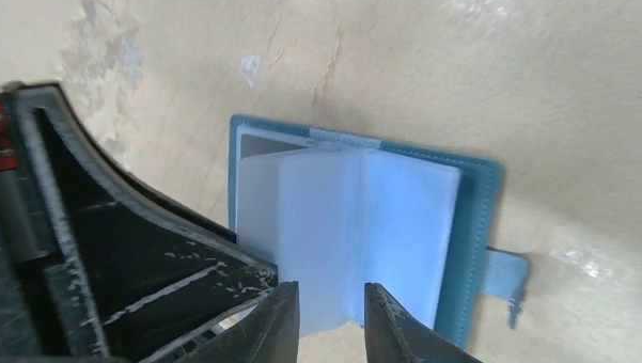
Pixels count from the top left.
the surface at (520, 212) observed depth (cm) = 19.7
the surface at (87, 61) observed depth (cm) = 35.5
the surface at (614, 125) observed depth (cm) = 17.2
